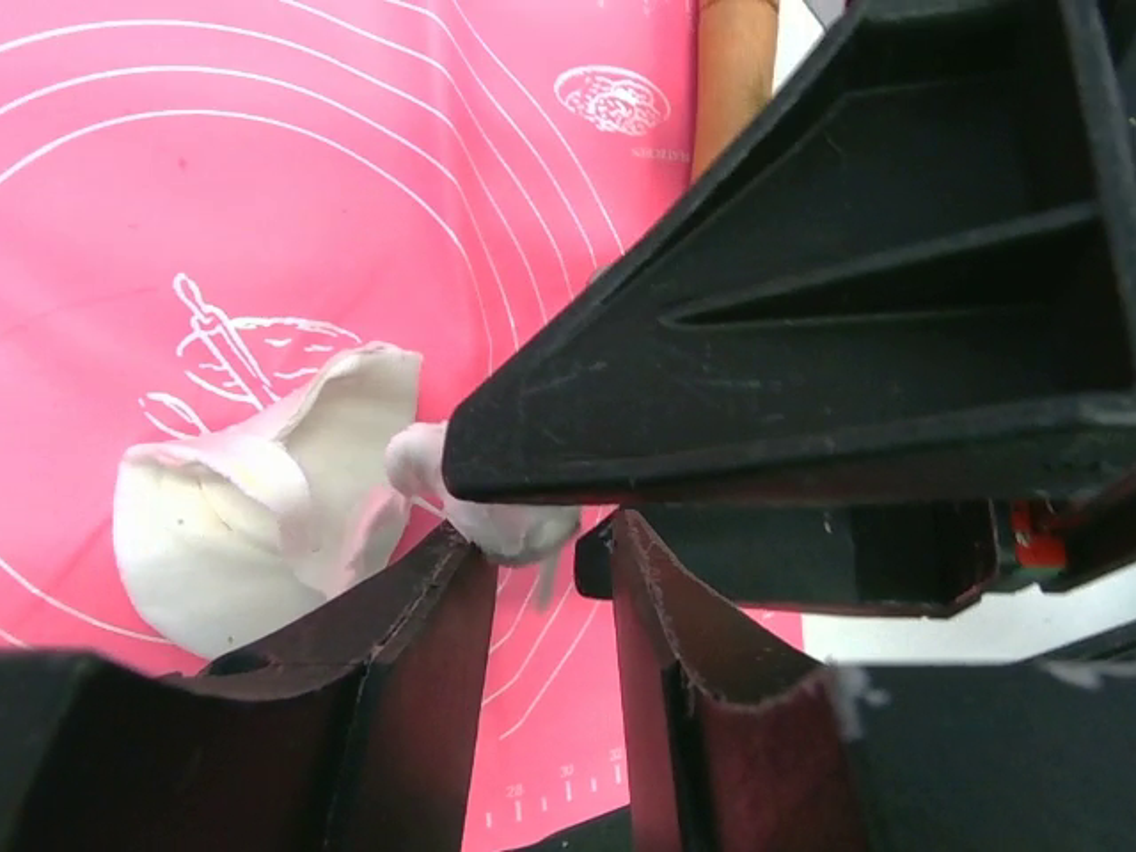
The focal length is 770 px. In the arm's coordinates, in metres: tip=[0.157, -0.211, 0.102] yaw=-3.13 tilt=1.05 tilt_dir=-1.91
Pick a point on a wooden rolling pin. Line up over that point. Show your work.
Wooden rolling pin: pixel (721, 114)
Spot straight below the gripper: (402, 508)
Gap right in the image ≈ 0.101 m
Gap up in the image ≈ 0.137 m
Image right, in the arm's axes = (cos(yaw), sin(yaw)) = (cos(-3.13), sin(-3.13)) = (-1.000, -0.012)
Image up, in the arm's axes = (-sin(yaw), cos(yaw)) = (0.012, -1.000)
Move = gap right · image right + gap up · image up = 0.101 · (-1.000, -0.012) + 0.137 · (0.012, -1.000) = (-0.099, -0.138) m
Goal = tip + move = (0.157, -0.211) + (-0.099, -0.138) = (0.058, -0.349) m
Length of the move = √((-0.099)² + (-0.138)²) = 0.170 m
Lined up before the move (within 0.02 m)? 0.170 ≥ 0.02, so no
